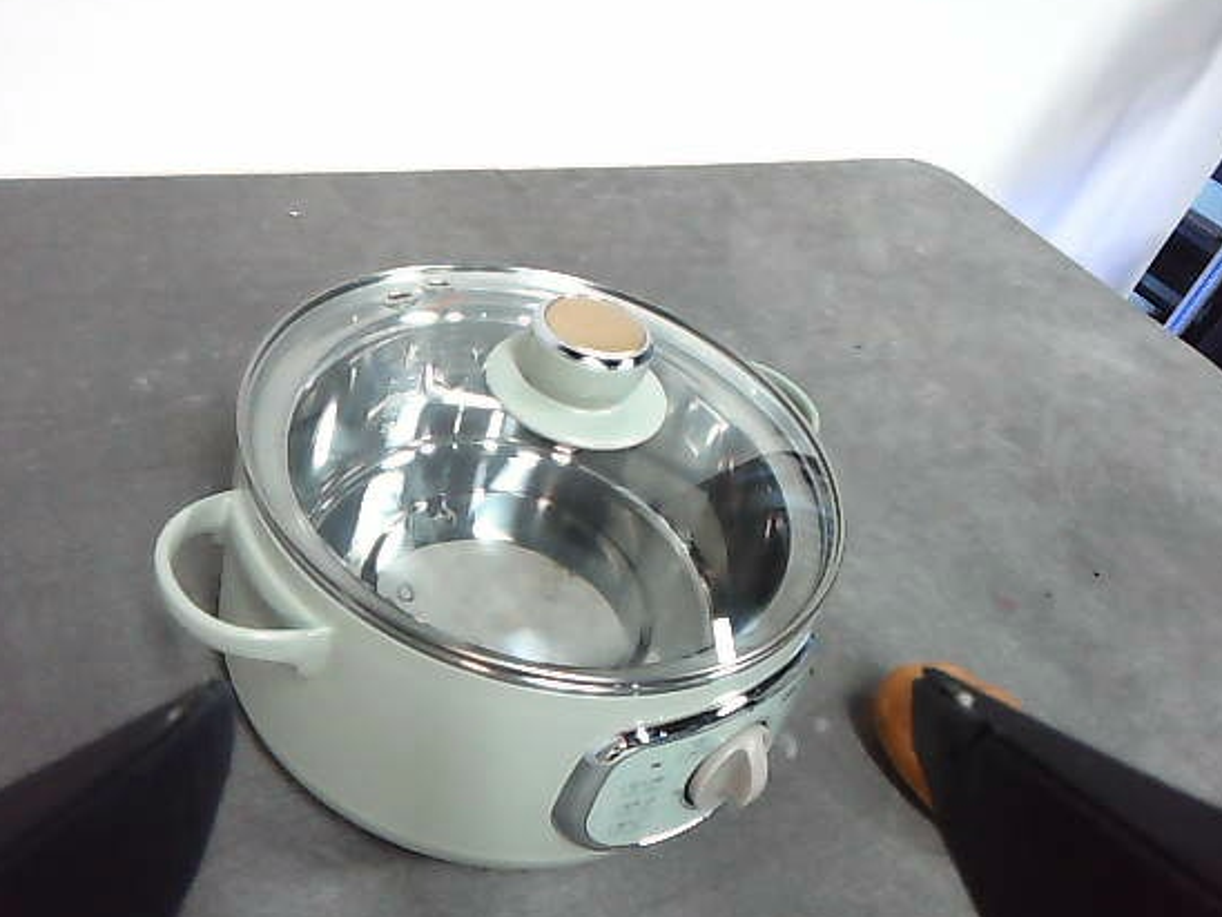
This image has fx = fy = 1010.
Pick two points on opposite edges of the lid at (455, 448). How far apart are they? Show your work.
Actual span ≈ 23.5 cm
Opposite edges: (247, 370), (828, 588)
Span in the image = √((828 − 247)² + (588 − 370)²) = 621 px
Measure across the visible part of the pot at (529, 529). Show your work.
Actual span ≈ 21.6 cm
Opposite edges: (236, 474), (803, 671)
Span in the image = √((803 − 236)² + (671 − 474)²) = 600 px
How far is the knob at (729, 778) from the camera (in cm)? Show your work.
Actual span ≈ 3.5 cm
Opposite edges: (694, 807), (768, 747)
Span in the image = √((768 − 694)² + (807 − 747)²) = 95 px
Distance from the camera = focal length × actual span / span in the image = 1010 × 3.5 / 95 = 37.2 cm
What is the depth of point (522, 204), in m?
0.826
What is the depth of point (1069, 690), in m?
0.570
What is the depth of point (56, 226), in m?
0.664
